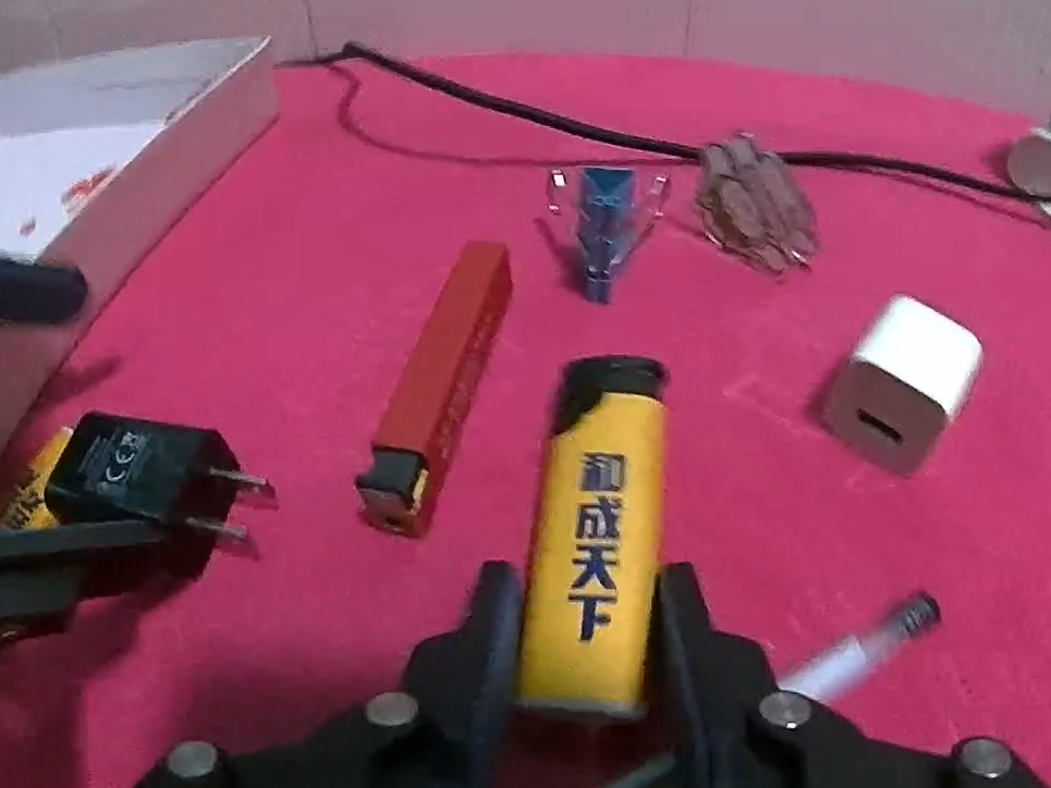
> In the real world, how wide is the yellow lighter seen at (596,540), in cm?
2 cm
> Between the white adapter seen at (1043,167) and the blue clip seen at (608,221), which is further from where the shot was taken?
The white adapter
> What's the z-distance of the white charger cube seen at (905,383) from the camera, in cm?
13 cm
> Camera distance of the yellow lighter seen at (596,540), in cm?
12 cm
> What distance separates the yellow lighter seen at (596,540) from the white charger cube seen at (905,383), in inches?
3 in
